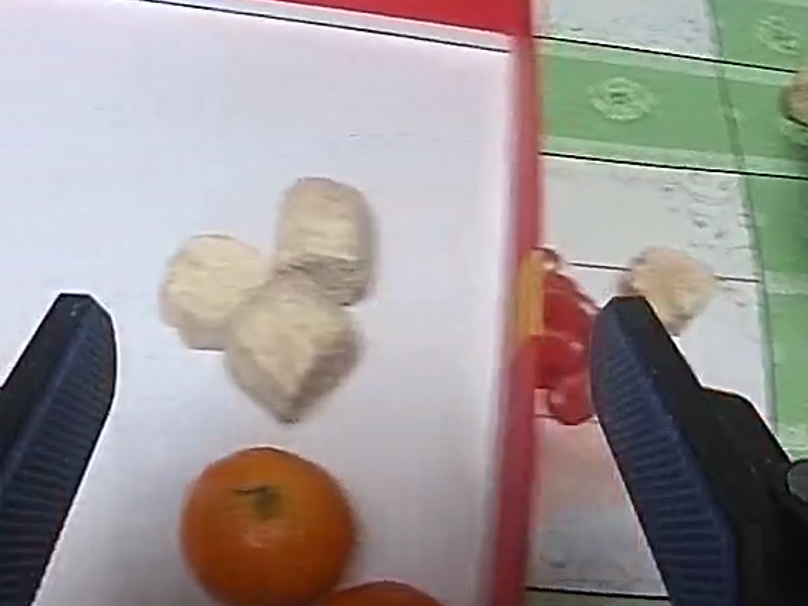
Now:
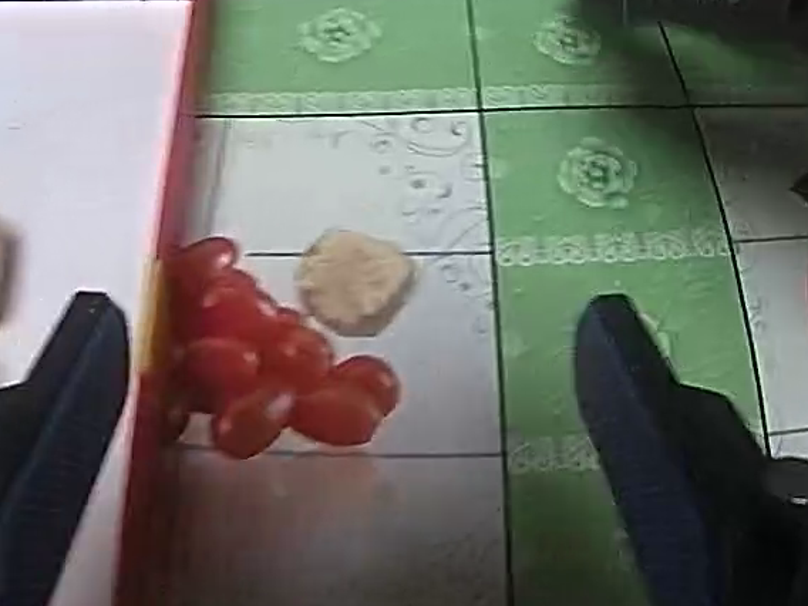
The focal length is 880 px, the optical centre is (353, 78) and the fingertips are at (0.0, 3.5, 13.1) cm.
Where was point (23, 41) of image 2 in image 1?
[353, 62]
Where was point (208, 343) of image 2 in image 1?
[542, 331]
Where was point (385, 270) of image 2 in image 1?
[698, 282]
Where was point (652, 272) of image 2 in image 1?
out of view
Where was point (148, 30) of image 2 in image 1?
[470, 71]
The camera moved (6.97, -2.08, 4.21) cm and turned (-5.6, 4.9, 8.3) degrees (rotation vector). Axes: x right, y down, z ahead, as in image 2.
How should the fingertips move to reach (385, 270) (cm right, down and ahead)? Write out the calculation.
Match in image 1: (698, 282)
Lens distortion: too large to triangulate
Depth ≈ 18.4 cm
Right of the camera = (x - centre x) * depth / focal length = (385 - 353) * 18.4 / 880 = 0.7 cm
Down from the camera = (y - centre y) * depth / focal length = (270 - 78) * 18.4 / 880 = 4.0 cm
Offset = (right, down, depth) - fingertips = (0.7, 4.0, 18.4) - (0.0, 3.5, 13.1) = (0.7, 0.5, 5.3) cm
Between the fingers? no
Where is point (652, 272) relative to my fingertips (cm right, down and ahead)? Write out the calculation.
Match in image 1: out of view, so can't triangulate
Depth ≈ 19.3 cm
Right of the camera ≈ 7.0 cm
Down from the camera ≈ 4.5 cm
Offset = (right, down, depth) - fingertips = (7.0, 4.5, 19.3) - (0.0, 3.5, 13.1) = (7.0, 1.0, 6.2) cm
Between the fingers? no
